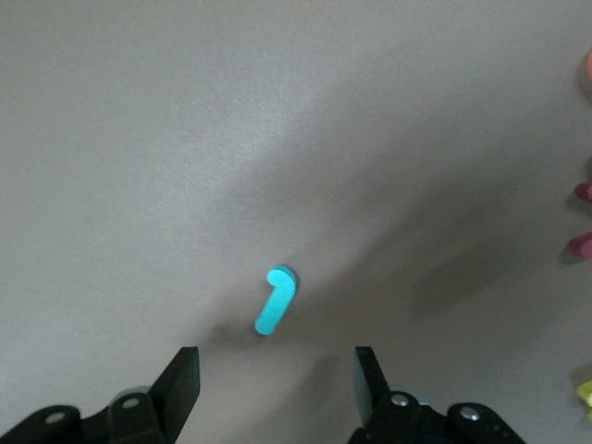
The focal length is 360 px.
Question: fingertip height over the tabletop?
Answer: 0.017 m

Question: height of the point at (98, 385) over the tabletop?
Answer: 0.000 m

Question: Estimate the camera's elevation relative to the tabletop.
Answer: 0.170 m

